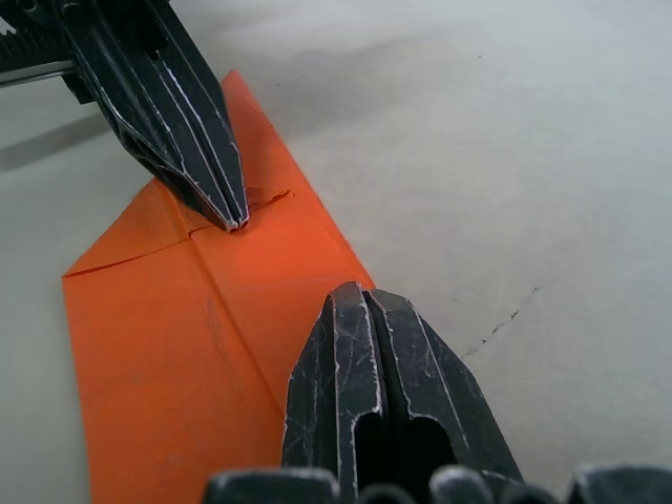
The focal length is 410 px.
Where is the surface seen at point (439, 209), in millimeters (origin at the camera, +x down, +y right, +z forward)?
(-12, 31, 124)

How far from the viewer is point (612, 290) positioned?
0.108 metres

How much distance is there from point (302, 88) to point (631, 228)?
0.120 m

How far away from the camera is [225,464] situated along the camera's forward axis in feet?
0.276

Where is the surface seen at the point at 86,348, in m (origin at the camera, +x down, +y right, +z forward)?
(0.025, -0.063, 0.101)

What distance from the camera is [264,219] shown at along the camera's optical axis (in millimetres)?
123

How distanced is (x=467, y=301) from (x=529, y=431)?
3.3 centimetres

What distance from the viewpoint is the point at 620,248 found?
11.5 centimetres

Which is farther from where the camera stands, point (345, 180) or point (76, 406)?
point (345, 180)

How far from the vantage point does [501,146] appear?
0.455 feet

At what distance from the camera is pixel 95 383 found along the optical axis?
3.74 inches

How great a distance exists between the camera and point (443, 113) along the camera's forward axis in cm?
14.8

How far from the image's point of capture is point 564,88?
0.156 metres

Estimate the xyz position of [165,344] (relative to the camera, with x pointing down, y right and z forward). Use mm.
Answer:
(23, -42, 99)

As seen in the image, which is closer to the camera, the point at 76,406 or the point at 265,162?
the point at 76,406

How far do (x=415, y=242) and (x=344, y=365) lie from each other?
0.061m

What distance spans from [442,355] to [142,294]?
0.270ft

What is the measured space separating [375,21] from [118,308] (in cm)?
15.7

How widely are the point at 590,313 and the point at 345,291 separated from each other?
0.220 ft

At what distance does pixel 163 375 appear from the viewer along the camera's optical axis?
0.309 ft
